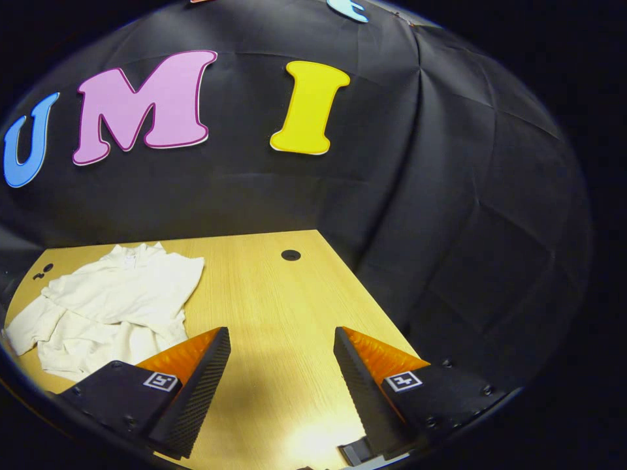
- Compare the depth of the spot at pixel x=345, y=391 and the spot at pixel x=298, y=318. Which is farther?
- The spot at pixel x=298, y=318.
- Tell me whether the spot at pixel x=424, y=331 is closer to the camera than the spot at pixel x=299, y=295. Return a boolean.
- False
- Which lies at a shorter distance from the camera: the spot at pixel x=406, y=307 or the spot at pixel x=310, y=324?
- The spot at pixel x=310, y=324.
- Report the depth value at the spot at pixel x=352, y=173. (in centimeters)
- About 67.4cm.
